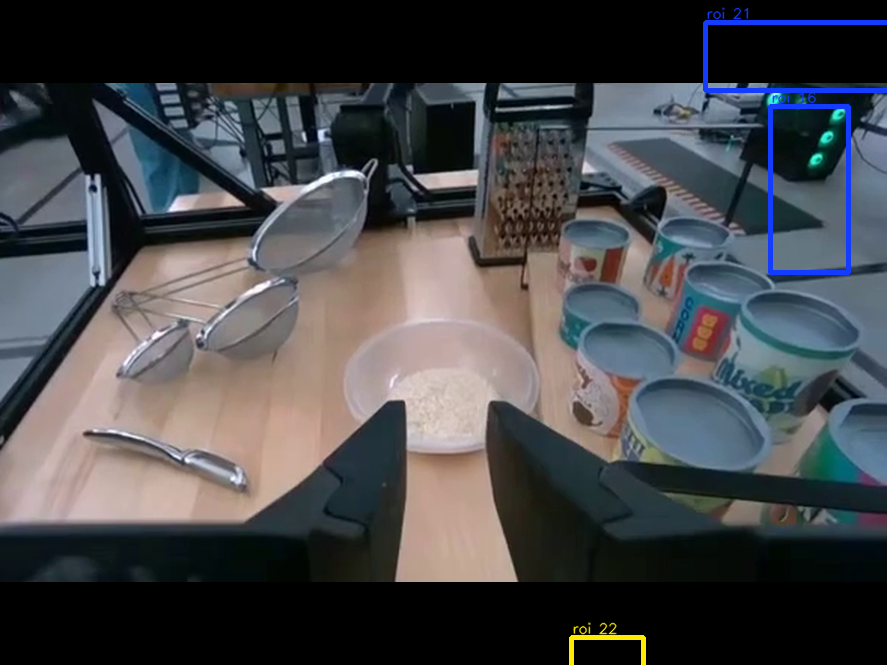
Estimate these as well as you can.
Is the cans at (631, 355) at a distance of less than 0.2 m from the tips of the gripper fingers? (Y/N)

N

